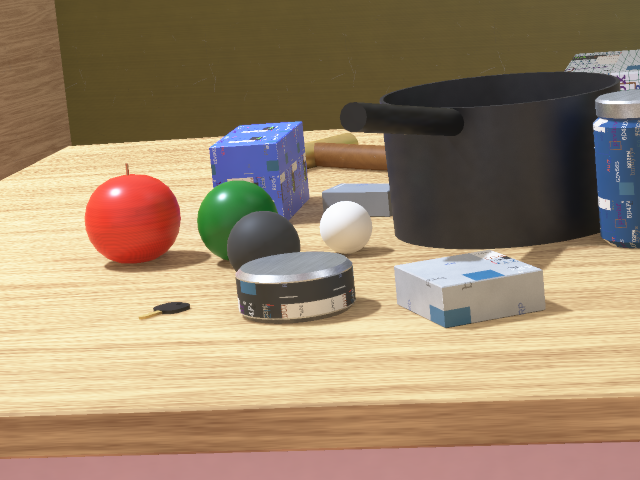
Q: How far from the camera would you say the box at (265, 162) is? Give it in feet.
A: Somewhere near 5.8 feet.
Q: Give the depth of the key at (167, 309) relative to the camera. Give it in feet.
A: About 4.8 feet from the camera.
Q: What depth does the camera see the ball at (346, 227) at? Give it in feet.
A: It's roughly 5.3 feet from the lens.
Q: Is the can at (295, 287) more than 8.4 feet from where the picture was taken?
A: no
